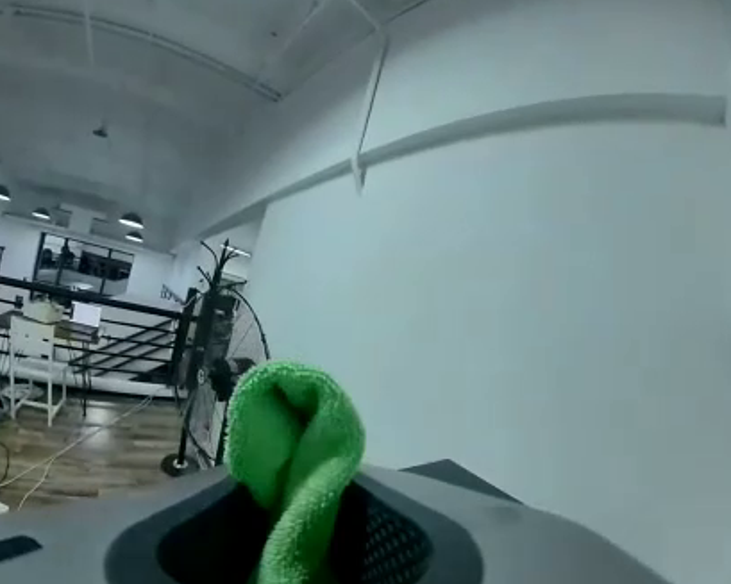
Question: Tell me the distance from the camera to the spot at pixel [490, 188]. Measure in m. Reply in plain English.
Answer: Approximately 0.8 m.

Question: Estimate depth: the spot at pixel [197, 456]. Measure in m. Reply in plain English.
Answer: It's 1.7 m away.

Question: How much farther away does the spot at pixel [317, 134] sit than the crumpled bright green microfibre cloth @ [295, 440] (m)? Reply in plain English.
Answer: The gap is 1.5 m.

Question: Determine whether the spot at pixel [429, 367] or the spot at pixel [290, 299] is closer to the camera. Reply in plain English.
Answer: That would be the spot at pixel [429, 367].

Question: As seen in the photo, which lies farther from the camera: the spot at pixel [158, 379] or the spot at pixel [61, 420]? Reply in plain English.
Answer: The spot at pixel [158, 379] is further away.

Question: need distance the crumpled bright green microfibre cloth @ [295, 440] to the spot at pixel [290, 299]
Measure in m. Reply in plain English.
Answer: Straight line: 1.4 m.

